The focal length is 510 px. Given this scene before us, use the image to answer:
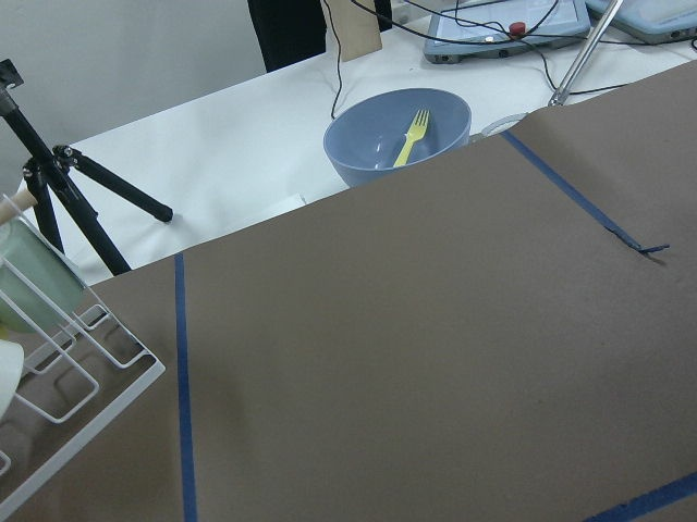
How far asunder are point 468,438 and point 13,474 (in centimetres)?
36.4

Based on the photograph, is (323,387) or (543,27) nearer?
(323,387)

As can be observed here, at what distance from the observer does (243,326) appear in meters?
0.463

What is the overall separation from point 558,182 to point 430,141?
24.1 centimetres

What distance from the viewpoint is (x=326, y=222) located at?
0.540m

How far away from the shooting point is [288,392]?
40.3 centimetres

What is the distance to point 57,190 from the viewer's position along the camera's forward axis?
2.053 ft

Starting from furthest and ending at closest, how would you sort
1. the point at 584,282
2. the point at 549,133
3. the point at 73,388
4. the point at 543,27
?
the point at 543,27 > the point at 549,133 > the point at 73,388 > the point at 584,282

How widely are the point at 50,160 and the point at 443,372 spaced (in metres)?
0.540

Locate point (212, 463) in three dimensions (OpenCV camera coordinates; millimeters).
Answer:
(-101, 148, 375)

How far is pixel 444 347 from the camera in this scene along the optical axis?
398 mm

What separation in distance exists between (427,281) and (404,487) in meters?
0.180

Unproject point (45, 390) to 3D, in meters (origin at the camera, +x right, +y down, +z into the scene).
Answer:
(-0.279, 0.117, 0.464)

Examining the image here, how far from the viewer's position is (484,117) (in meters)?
0.794

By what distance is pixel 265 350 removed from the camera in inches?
17.24

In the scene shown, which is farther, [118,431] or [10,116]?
[10,116]

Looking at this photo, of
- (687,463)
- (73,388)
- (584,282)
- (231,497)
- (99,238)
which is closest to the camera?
(687,463)

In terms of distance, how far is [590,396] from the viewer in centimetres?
34.3

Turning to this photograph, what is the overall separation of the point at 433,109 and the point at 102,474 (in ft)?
1.923

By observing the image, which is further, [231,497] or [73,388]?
[73,388]

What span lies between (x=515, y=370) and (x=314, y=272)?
0.209m

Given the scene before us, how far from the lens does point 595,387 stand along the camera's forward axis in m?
0.347

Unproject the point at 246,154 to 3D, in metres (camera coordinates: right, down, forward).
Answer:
(-0.179, -0.191, 0.888)
